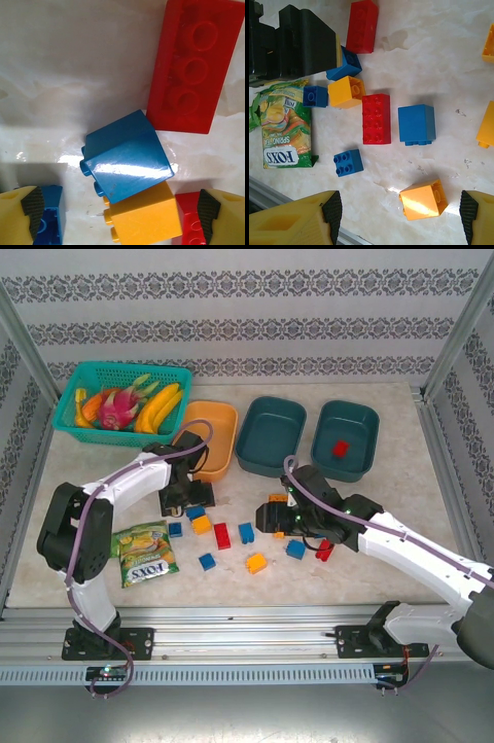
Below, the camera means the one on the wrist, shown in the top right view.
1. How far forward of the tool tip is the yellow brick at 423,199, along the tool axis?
8 centimeters along the approach axis.
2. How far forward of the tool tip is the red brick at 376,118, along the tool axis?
16 centimeters along the approach axis.
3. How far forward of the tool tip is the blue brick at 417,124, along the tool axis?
12 centimeters along the approach axis.
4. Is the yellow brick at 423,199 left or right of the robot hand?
Hmm, right.
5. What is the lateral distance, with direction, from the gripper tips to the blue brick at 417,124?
2 centimeters to the right to line up with the blue brick at 417,124.
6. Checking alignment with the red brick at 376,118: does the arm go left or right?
That's left.
